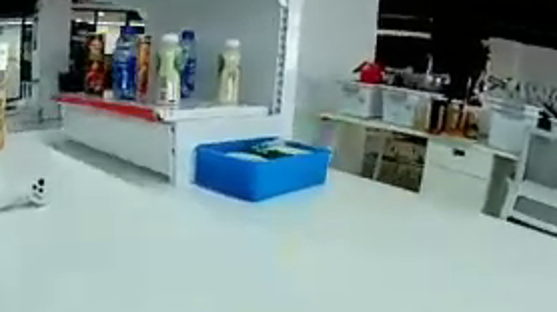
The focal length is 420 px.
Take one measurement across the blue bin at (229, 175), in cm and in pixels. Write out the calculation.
Actual size ≈ 30.9 cm
Opposite edges: (197, 170), (327, 170)
Size in pixels = 327 − 197 = 130 px
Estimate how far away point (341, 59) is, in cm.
302.7
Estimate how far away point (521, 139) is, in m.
1.842
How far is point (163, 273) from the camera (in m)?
0.556
